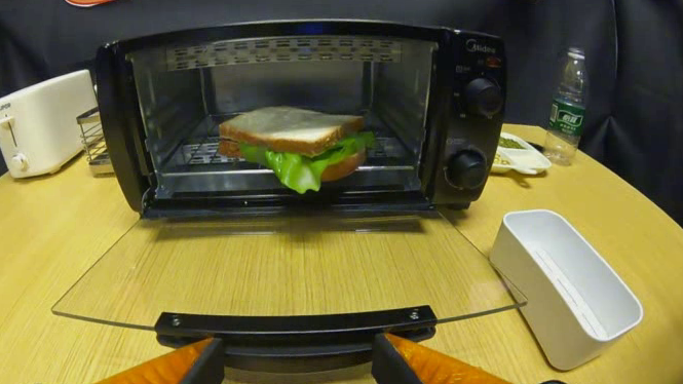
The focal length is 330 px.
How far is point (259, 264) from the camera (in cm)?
25.8
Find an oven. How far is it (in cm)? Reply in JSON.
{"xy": [422, 63], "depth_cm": 23.7}
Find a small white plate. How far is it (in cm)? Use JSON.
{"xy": [523, 160], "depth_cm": 38.5}
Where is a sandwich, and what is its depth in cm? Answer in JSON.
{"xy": [303, 143], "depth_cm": 24.7}
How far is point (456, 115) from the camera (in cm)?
23.7
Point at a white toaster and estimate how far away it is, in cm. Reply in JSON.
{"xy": [34, 114], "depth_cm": 34.2}
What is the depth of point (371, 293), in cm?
22.7
